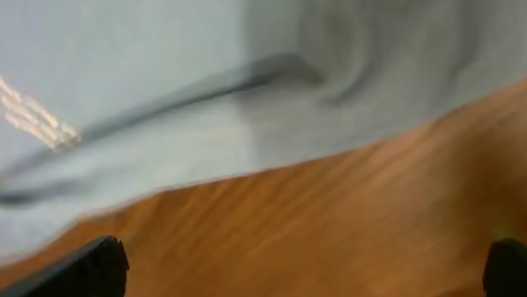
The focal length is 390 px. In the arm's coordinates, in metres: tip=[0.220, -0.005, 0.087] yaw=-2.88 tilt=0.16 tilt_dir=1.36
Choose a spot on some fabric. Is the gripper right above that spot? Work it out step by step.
Fabric: at (181, 42)
Where the gripper would land: (322, 73)
Error right in the image ≈ -0.064 m
Error up in the image ≈ 0.012 m
Image right, in the arm's axes = (cos(yaw), sin(yaw)) = (cos(-2.88), sin(-2.88)) = (-0.966, -0.259)
Image up, in the arm's axes = (-sin(yaw), cos(yaw)) = (0.259, -0.966)
Move = error right · image right + error up · image up = -0.064 · (-0.966, -0.259) + 0.012 · (0.259, -0.966) = (0.065, 0.005) m
Target = tip + move = (0.220, -0.005) + (0.065, 0.005) = (0.285, 0.000) m
Length of the move = √(0.065² + 0.005²) = 0.065 m
Lined up (within 0.02 m)? 0.065 ≥ 0.02, so no
